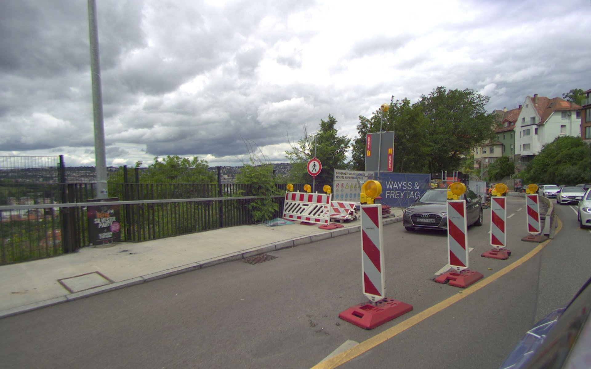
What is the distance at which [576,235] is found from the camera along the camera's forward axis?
352 inches

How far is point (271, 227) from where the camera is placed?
949 centimetres

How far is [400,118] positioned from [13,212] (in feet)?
75.4

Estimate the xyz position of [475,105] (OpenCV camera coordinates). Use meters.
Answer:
(20.35, -8.04, 33.87)

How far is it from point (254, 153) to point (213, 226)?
257 centimetres

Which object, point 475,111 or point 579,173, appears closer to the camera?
point 475,111

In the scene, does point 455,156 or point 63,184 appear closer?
point 63,184

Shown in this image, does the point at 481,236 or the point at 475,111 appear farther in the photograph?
the point at 475,111

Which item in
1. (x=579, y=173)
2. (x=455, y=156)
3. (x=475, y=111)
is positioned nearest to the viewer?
(x=475, y=111)

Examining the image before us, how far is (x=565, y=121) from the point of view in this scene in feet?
236

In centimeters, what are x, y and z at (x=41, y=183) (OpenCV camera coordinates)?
(-487, 5, 594)

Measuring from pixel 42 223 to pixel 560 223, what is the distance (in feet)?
55.4

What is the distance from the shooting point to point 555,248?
23.6 ft

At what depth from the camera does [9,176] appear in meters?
5.78

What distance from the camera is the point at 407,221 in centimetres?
996

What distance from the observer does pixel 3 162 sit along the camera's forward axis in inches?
231

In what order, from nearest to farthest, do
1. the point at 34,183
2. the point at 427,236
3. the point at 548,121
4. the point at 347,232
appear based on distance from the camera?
1. the point at 34,183
2. the point at 427,236
3. the point at 347,232
4. the point at 548,121

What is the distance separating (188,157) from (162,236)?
21.2 metres

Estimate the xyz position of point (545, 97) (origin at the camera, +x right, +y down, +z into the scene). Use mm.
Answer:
(63863, -20113, 76826)

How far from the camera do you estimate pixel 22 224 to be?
570 centimetres

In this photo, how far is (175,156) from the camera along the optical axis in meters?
27.3

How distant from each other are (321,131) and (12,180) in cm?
1249

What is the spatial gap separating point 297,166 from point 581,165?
188 feet
